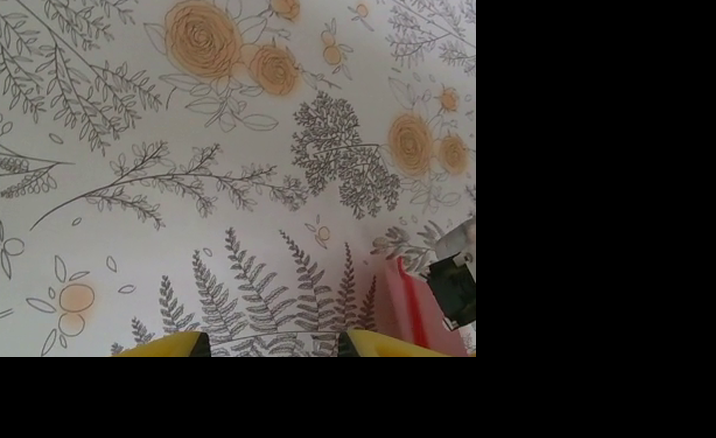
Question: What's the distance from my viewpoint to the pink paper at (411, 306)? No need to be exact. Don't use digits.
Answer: Two hundred sixty-nine millimetres.

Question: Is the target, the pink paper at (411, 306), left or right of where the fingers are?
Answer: Right.

